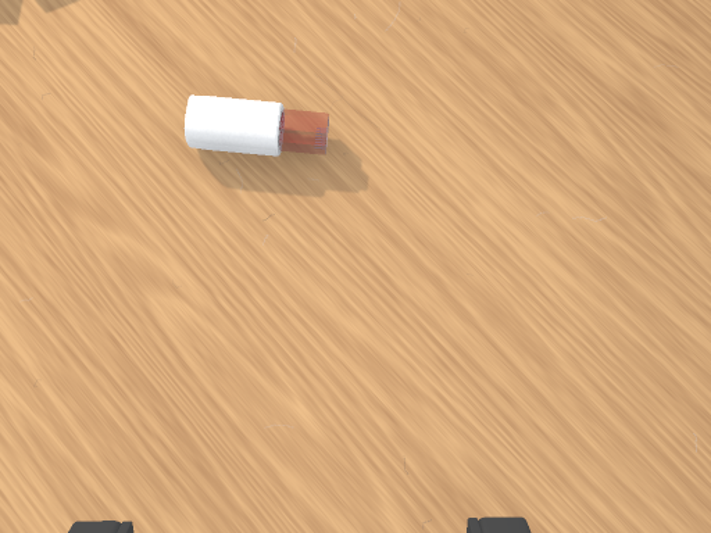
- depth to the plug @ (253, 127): 0.178 m.
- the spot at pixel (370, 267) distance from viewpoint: 0.183 m.
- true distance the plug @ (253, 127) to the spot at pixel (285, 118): 0.010 m.
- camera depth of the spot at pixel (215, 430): 0.169 m.
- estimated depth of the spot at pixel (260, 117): 0.179 m.
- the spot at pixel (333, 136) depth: 0.194 m.
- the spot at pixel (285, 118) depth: 0.181 m.
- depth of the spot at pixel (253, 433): 0.169 m.
